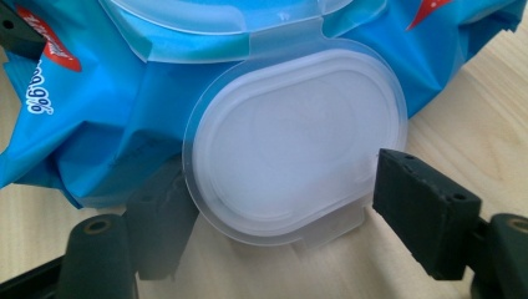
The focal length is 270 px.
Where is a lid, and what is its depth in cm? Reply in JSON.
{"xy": [290, 131], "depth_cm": 8.5}
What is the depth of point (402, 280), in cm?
10.5
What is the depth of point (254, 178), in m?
0.084
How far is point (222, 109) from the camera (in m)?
0.079
